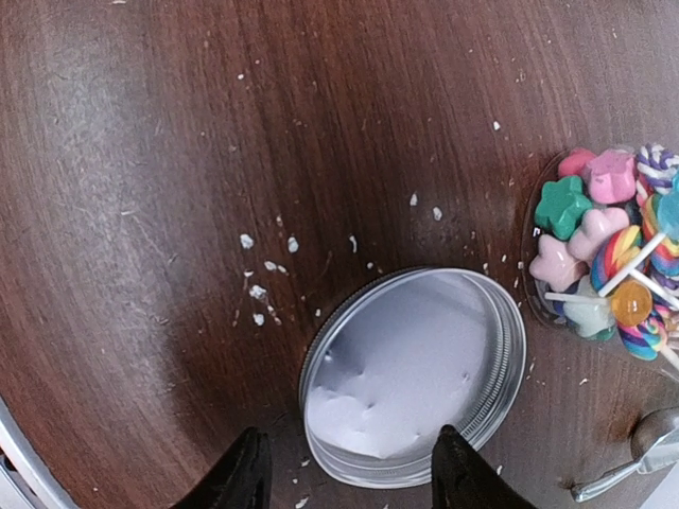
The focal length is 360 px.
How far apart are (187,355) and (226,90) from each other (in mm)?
77

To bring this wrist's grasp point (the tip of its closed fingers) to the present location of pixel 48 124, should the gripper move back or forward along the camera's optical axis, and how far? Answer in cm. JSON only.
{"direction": "back", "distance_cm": 1.8}

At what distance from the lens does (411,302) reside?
0.375 ft

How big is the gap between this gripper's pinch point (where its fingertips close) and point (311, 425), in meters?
0.024

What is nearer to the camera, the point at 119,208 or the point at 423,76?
the point at 119,208

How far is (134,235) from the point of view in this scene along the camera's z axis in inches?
3.46

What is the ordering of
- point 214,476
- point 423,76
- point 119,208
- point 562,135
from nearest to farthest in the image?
1. point 214,476
2. point 119,208
3. point 423,76
4. point 562,135

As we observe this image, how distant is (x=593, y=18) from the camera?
13.1 centimetres

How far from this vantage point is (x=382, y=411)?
119 millimetres

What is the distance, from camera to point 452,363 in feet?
0.407

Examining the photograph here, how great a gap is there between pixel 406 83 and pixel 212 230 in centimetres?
7.5

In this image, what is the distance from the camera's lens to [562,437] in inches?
6.57

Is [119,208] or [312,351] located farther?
[312,351]

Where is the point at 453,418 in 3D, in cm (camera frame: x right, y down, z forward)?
(4.3, 6.6, 12.9)

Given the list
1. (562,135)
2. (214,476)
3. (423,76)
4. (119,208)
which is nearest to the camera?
(214,476)

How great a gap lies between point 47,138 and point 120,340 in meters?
0.063

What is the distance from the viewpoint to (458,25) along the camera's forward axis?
0.108 m

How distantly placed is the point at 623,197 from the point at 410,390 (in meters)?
0.100

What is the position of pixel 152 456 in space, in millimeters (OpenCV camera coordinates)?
(-66, 70, 97)

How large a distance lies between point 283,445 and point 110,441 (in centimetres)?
6.1

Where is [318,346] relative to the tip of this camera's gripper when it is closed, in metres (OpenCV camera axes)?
(-0.010, -0.026, 0.016)

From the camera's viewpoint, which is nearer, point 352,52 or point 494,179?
point 352,52

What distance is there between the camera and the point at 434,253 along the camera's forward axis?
11.7cm

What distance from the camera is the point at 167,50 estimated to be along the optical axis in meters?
0.082

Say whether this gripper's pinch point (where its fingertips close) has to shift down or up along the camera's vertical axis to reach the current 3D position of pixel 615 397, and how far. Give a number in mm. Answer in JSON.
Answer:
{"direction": "down", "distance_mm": 44}

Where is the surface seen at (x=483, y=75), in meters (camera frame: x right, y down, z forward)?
(0.050, -0.064, 0.114)

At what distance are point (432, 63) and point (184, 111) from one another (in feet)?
0.262
